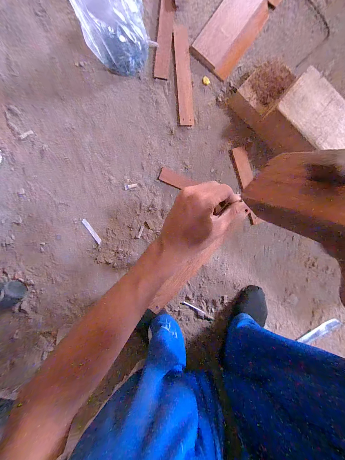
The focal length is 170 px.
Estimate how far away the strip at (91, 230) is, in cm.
46.3
